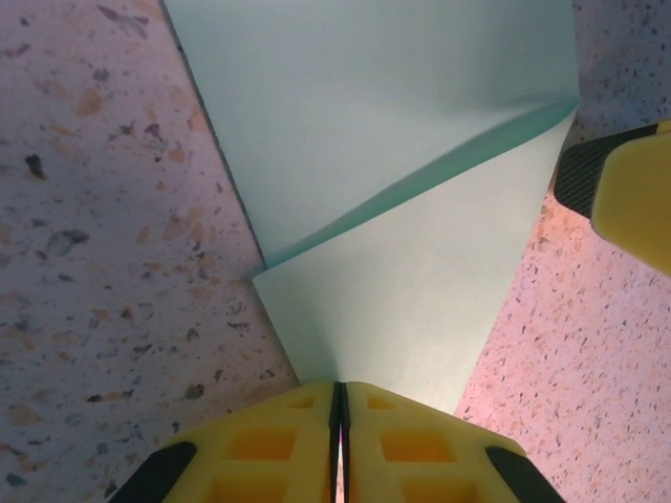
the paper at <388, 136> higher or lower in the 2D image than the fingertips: higher
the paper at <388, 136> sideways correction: 1.0 cm to the right
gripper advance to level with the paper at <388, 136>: 2.4 cm
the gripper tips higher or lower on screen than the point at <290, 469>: higher
